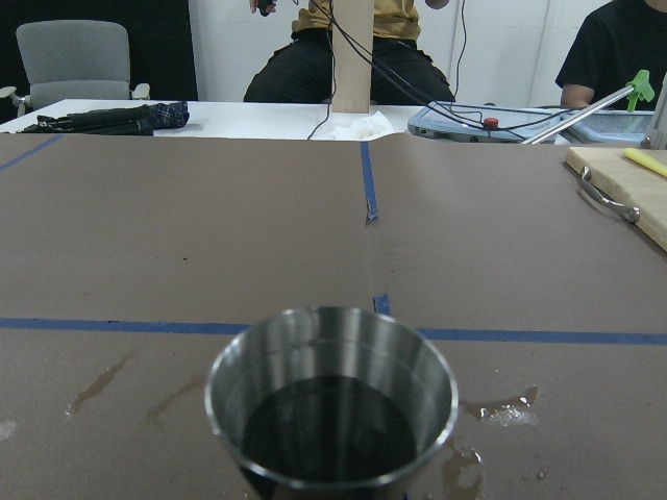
Measured from the camera, point x=68, y=347 is 10.9 inches away.
Point x=515, y=317 lies at roughly 12.1 inches from the camera.
From the lens, point x=372, y=316 is about 4.4 inches away.
Between point x=244, y=319 and point x=73, y=427, the one that comes first in depth is point x=73, y=427.
The actual distance between point x=244, y=319 and point x=168, y=146 is close to 15.3 inches.
The scene depth at point x=168, y=146 is 24.1 inches.
